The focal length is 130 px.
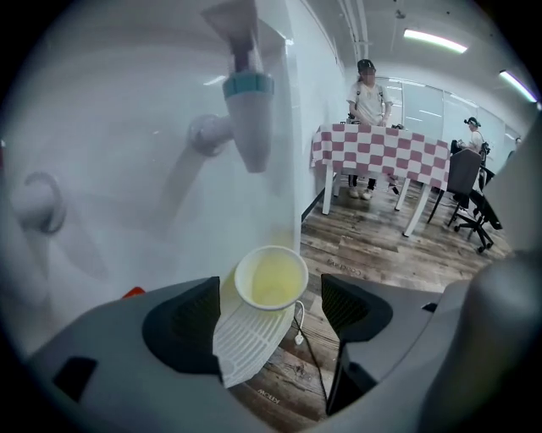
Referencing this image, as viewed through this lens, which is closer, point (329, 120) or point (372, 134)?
point (372, 134)

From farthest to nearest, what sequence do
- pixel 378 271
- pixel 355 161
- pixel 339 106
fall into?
1. pixel 339 106
2. pixel 355 161
3. pixel 378 271

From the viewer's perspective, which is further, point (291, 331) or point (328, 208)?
point (328, 208)

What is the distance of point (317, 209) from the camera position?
115.6 cm

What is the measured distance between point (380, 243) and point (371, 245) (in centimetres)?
9.0

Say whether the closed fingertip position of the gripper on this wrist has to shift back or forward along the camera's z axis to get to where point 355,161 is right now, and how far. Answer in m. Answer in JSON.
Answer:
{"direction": "forward", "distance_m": 0.615}

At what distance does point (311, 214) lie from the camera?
1.10m

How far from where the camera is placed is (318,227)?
3.135 ft

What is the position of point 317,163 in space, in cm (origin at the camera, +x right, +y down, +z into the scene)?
(33.6, -39.8, 88.3)

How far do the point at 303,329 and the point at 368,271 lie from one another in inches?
18.83

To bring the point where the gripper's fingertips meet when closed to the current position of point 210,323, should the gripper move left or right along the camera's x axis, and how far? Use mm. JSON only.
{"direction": "left", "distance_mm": 44}

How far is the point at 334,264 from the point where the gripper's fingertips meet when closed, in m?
0.71

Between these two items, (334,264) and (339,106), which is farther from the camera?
(339,106)

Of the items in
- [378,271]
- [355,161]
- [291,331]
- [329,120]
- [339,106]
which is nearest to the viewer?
[291,331]

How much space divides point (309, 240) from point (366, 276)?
1.373 ft

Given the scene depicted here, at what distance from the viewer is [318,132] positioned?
30.06 inches

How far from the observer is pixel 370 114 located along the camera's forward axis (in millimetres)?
830

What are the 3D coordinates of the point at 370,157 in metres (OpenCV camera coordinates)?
(0.628, -0.379, 0.655)

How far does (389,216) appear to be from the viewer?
37.65 inches

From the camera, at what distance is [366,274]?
58.4 centimetres

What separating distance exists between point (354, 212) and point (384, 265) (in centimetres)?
57.5

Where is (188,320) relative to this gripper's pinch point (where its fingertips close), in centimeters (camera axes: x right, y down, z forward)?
(-4.8, -0.3, -6.5)

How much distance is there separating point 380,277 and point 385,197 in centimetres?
117.9

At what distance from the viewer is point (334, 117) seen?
1134 millimetres

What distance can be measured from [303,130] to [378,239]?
911mm

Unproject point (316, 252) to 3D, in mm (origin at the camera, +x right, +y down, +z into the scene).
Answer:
(279, 224, 766)

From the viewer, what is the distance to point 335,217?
40.63 inches
